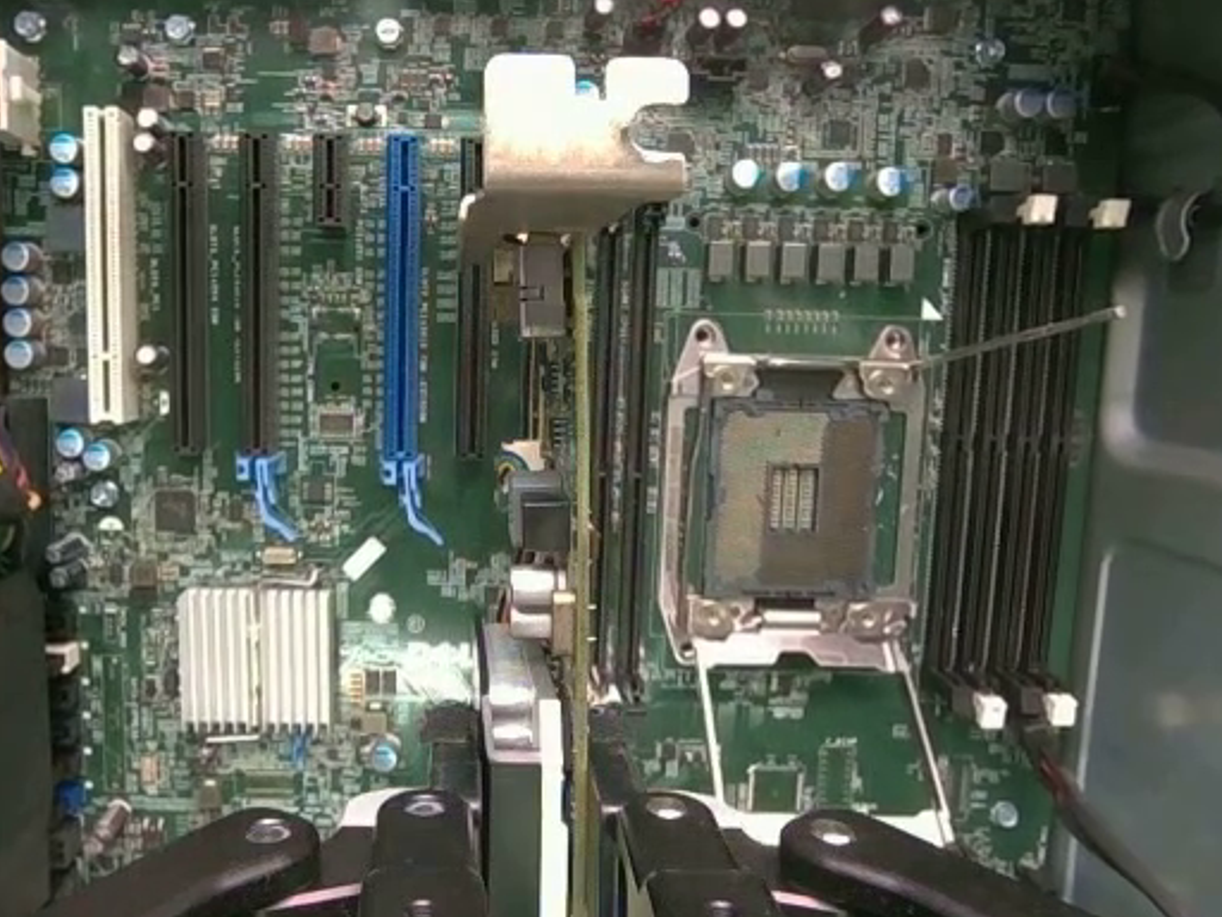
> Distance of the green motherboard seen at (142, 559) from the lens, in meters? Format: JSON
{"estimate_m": 0.279}
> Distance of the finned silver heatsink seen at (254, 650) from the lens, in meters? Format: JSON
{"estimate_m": 0.280}
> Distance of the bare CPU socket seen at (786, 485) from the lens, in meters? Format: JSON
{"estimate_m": 0.278}
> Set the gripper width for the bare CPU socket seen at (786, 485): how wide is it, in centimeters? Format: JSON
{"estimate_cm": 7.7}
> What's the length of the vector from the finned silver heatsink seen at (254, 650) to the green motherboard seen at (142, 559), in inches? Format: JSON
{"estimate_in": 1.7}
